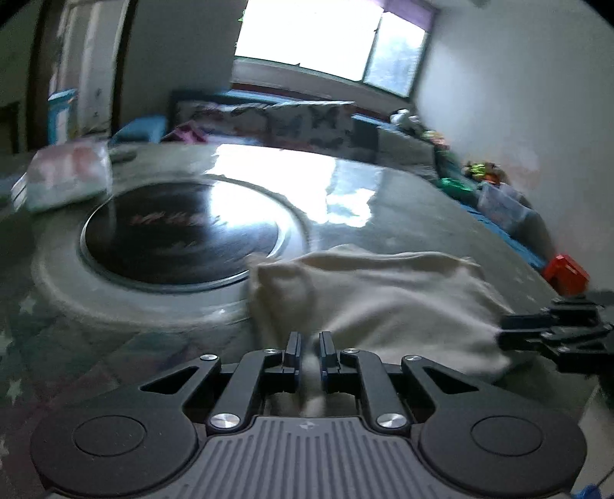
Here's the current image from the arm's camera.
Estimate how far from the lens the point at (380,92) is. I need it in inches.
about 102.8 in
Pick the farther one: the point at (329,107) or the point at (492,301).
the point at (329,107)
Let me know the depth of the point at (157,457). I need it in inches.
about 1.7 in
